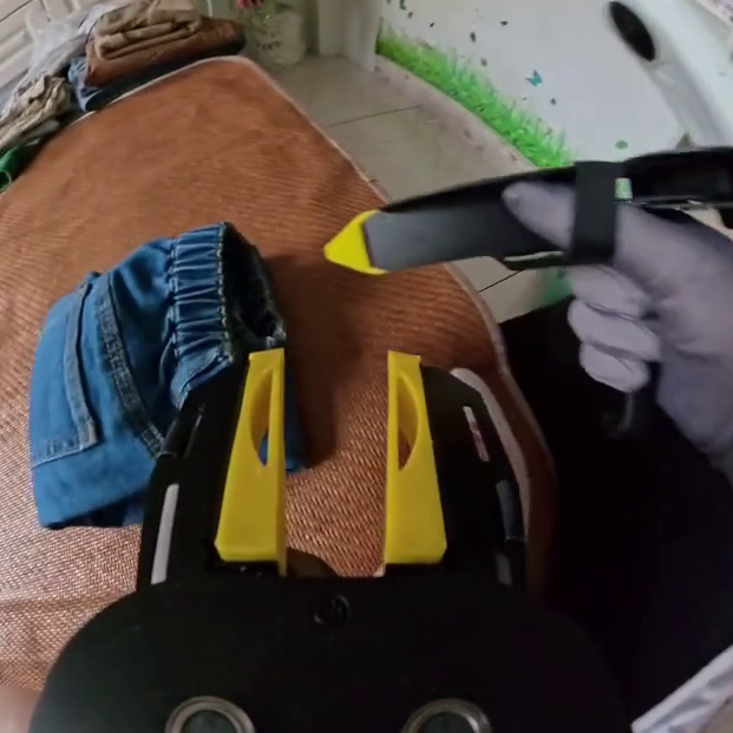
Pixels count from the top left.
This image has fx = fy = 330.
Point (x=118, y=228) — depth?
=> ~0.345 m
How far back from the lens is point (x=318, y=530)?
=> ~0.239 m
For my depth test, please say which of point (x=174, y=185) and point (x=332, y=399) is the farther object.
=> Point (x=174, y=185)
dist point (x=556, y=108) to point (x=118, y=228)?
=> ~1.395 m
